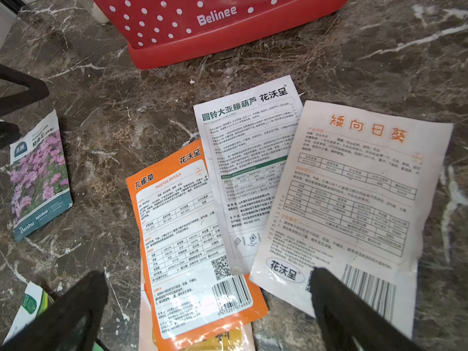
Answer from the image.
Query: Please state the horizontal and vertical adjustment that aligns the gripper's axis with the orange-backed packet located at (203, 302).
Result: 5 mm to the left, then 108 mm down
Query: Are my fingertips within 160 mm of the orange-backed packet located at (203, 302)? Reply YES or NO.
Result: YES
